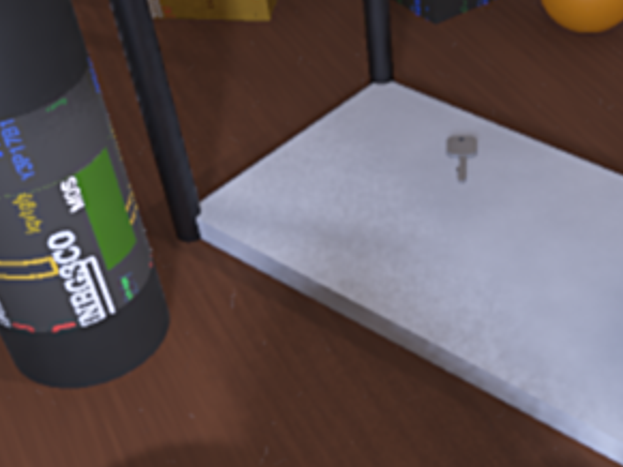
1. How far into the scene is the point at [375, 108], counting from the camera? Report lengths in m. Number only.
0.620
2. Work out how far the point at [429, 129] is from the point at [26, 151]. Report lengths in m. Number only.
0.266
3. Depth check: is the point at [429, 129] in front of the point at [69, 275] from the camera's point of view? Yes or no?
no
